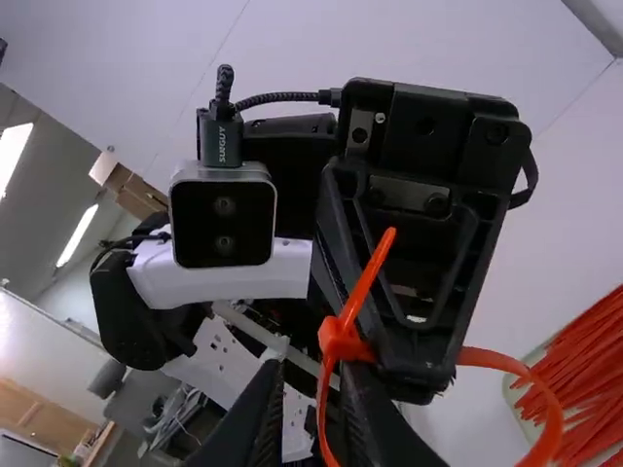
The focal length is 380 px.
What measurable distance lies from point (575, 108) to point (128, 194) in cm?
280.3

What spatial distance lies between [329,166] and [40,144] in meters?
3.695

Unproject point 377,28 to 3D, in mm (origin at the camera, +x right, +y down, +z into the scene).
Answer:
(119, -388, 703)

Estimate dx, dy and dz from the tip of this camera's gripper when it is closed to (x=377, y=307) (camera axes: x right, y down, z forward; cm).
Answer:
(1.7, -1.6, 0.8)

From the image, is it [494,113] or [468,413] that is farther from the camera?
[468,413]

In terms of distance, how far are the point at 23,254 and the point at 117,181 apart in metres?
1.771

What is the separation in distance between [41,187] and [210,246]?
4.019 meters

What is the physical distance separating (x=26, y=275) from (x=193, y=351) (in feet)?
15.311

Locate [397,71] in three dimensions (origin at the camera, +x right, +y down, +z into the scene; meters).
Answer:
(0.163, -0.321, 0.731)

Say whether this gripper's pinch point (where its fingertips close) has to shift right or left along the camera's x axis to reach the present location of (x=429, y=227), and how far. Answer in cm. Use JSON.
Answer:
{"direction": "right", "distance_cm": 3.9}

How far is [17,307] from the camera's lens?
3.553m

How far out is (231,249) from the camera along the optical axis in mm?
162

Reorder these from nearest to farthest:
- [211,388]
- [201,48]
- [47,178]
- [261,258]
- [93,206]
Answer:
[261,258] → [211,388] → [201,48] → [47,178] → [93,206]

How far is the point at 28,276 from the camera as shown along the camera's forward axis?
4.049m

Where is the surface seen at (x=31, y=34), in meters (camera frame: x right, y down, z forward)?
(-0.545, -0.395, 0.733)

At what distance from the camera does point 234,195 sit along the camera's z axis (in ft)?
0.493

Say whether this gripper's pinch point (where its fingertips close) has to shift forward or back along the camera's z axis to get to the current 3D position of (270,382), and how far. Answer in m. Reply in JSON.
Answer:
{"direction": "back", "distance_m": 0.017}

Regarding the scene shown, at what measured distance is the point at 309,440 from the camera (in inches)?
16.57

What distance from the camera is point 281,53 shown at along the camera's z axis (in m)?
0.727

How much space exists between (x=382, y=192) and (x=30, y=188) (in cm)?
400.3

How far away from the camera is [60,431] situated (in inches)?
128.13

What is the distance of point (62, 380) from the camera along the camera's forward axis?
11.161ft

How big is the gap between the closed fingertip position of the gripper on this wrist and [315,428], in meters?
0.381

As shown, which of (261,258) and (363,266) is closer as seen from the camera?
(363,266)

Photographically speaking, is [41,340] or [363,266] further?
[41,340]

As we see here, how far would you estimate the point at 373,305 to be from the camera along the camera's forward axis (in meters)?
0.102

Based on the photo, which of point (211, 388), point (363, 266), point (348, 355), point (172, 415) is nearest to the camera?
point (348, 355)
